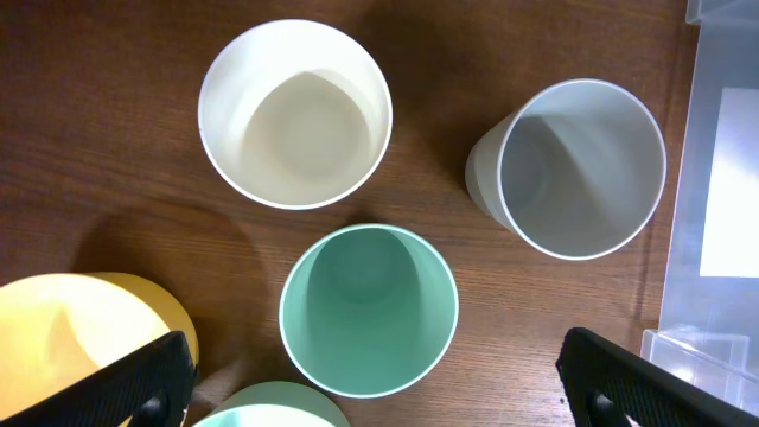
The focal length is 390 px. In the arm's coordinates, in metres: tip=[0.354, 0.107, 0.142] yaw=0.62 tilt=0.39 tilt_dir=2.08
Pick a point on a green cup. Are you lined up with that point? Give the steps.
Green cup: pixel (370, 295)
Spot straight below the gripper: (367, 251)
Offset right in the image ~ 0.002 m
Offset up in the image ~ -0.028 m
Image right, in the arm's axes = (cos(yaw), sin(yaw)) = (cos(0.62), sin(0.62)) = (0.814, 0.581)
Image up, in the arm's axes = (-sin(yaw), cos(yaw)) = (-0.581, 0.814)
Move = offset right * image right + offset up * image up = 0.002 * (0.814, 0.581) + (-0.028) * (-0.581, 0.814) = (0.018, -0.022) m
Goal = tip + move = (0.354, 0.107) + (0.018, -0.022) = (0.372, 0.085) m
Length of the move = sqrt(0.018**2 + (-0.022)**2) = 0.028 m
Lined up (within 0.02 m)? 0.028 >= 0.02, so no
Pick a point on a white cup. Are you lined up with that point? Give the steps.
White cup: pixel (567, 161)
Spot straight below the gripper: (367, 251)
Offset right in the image ~ 0.117 m
Offset up in the image ~ 0.058 m
Image right, in the arm's axes = (cos(yaw), sin(yaw)) = (cos(0.62), sin(0.62)) = (0.814, 0.581)
Image up, in the arm's axes = (-sin(yaw), cos(yaw)) = (-0.581, 0.814)
Move = offset right * image right + offset up * image up = 0.117 * (0.814, 0.581) + 0.058 * (-0.581, 0.814) = (0.062, 0.115) m
Goal = tip + move = (0.354, 0.107) + (0.062, 0.115) = (0.416, 0.222) m
Length of the move = sqrt(0.062**2 + 0.115**2) = 0.131 m
Lined up (within 0.02 m)? 0.131 >= 0.02, so no
